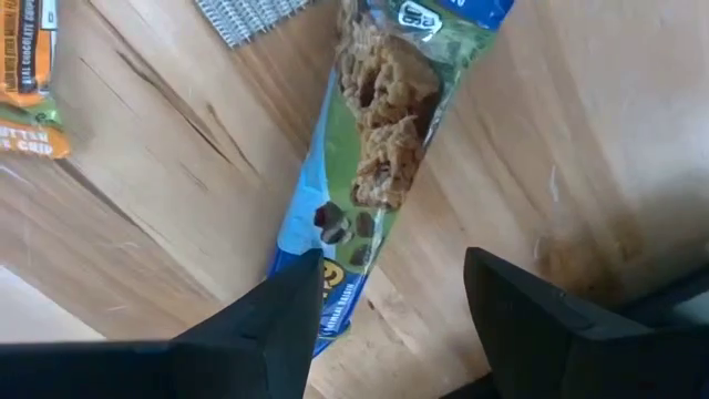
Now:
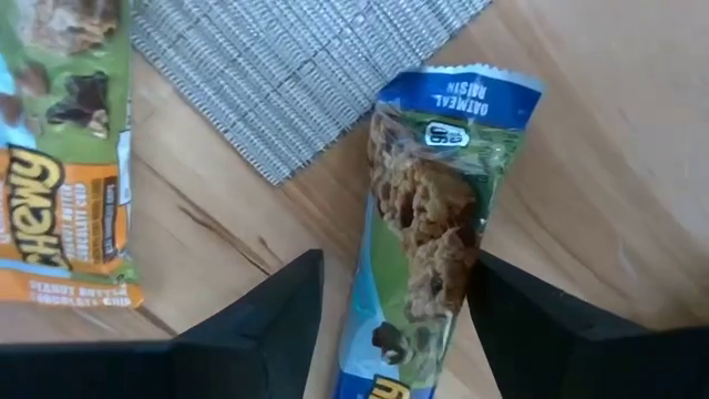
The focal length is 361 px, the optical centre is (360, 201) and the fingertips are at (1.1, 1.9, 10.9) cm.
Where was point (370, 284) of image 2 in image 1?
[319, 164]
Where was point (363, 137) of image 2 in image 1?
[333, 10]
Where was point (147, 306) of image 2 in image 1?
[72, 160]
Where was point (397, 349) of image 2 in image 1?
[336, 229]
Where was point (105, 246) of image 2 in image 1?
[22, 74]
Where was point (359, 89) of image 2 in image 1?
out of view
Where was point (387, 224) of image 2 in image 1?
[346, 101]
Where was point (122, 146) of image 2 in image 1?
out of view
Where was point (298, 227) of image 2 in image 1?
[251, 100]
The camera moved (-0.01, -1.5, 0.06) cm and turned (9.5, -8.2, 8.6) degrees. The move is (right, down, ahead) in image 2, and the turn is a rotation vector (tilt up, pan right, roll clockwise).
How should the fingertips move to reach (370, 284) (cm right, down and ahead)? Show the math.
In image 1: (319, 164)
Lens distortion: small
Without the rotation = (319, 164) rotated by (-9.5, 8.2, -8.6) degrees = (370, 227)
Disparity in y = 227 − 284 = -57 px
Pixels from centre = 227 − 201 = 26 px
Depth = (focal length × move down − pixels from centre × move ahead) ÷ disparity = (361 × (-1.5) − 26 × 0.06) ÷ (-57) = (-541.5 − 1.56) ÷ (-57) = -543.06 ÷ (-57) = 9.5 cm
Right of the camera = (x − centre x) × depth ÷ focal length = (370 − 360) × 9.5 ÷ 361 = 0.3 cm
Down from the camera = (y − centre y) × depth ÷ focal length = (284 − 201) × 9.5 ÷ 361 = 2.2 cm
Offset = (right, down, depth) − fingertips = (0.3, 2.2, 9.5) − (1.1, 1.9, 10.9) = (-0.8, 0.3, -1.4) cm
Would the fingertips close on that exact spot? yes
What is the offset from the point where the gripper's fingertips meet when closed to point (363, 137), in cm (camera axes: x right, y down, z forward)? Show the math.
In image 1: (333, 10)
Lens distortion: small
Without the rotation = (333, 10) rotated by (-9.5, 8.2, -8.6) degrees = (363, 84)
Disparity in y = 84 − 137 = -53 px
Pixels from centre = 84 − 201 = -117 px
Depth = (focal length × move down − pixels from centre × move ahead) ÷ disparity = (361 × (-1.5) − (-117) × 0.06) ÷ (-53) = (-541.5 − (-7.02)) ÷ (-53) = -534.48 ÷ (-53) = 10.1 cm
Right of the camera = (x − centre x) × depth ÷ focal length = (363 − 360) × 10.1 ÷ 361 = 0.1 cm
Down from the camera = (y − centre y) × depth ÷ focal length = (137 − 201) × 10.1 ÷ 361 = -1.8 cm
Offset = (right, down, depth) − fingertips = (0.1, -1.8, 10.1) − (1.1, 1.9, 10.9) = (-1.0, -3.7, -0.8) cm
Would the fingertips close on that exact spot? no
